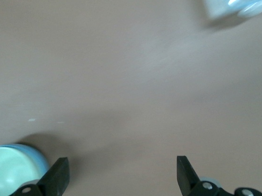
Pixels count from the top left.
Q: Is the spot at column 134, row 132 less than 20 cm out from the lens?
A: no
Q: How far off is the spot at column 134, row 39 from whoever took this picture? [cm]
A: approx. 36.8 cm
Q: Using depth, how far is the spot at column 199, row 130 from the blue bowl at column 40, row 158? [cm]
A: approx. 32.7 cm
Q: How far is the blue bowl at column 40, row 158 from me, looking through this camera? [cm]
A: approx. 36.0 cm
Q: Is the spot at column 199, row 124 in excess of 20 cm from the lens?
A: yes
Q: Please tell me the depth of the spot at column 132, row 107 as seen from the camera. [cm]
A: approx. 37.8 cm
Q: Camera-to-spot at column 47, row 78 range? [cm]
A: approx. 36.7 cm
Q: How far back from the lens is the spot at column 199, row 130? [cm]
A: approx. 38.6 cm
